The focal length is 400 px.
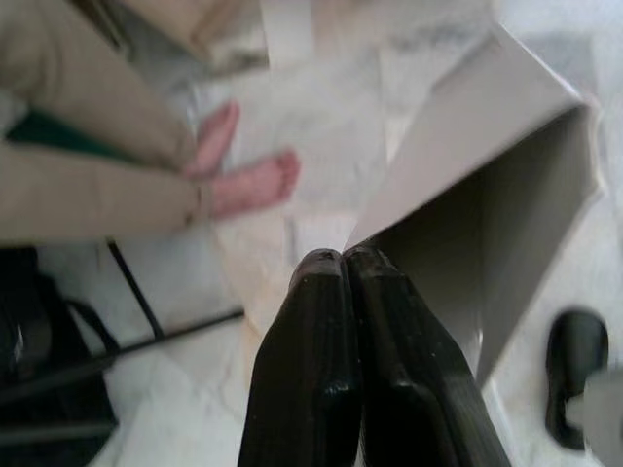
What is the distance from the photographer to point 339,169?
2.490 ft

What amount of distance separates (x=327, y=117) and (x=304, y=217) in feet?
0.674

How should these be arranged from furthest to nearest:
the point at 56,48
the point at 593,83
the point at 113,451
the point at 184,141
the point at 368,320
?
the point at 113,451 > the point at 184,141 > the point at 593,83 > the point at 56,48 > the point at 368,320

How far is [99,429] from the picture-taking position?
2.754 ft

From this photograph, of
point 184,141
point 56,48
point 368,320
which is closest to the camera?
point 368,320

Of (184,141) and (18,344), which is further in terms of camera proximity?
(184,141)

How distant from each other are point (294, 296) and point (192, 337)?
86.2 centimetres

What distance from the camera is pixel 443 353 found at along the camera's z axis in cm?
6.1

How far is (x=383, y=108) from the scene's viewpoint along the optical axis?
736mm

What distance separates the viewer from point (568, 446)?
0.552m

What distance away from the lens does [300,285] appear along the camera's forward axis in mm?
73

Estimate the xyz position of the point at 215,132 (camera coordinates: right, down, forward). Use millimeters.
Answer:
(-208, -212, 820)

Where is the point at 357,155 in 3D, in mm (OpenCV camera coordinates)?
(80, -150, 747)

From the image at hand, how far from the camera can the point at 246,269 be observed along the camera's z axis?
82.0 centimetres

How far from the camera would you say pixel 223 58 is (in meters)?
0.908

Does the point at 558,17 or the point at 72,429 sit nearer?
the point at 558,17

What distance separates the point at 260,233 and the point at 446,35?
512mm

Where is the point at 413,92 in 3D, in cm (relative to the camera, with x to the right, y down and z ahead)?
(17.8, -25.8, 71.6)

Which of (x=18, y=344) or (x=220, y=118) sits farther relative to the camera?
(x=220, y=118)

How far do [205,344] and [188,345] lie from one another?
0.045m

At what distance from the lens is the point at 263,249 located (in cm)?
80.8

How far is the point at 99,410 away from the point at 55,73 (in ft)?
2.387

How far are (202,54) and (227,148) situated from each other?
23.2cm
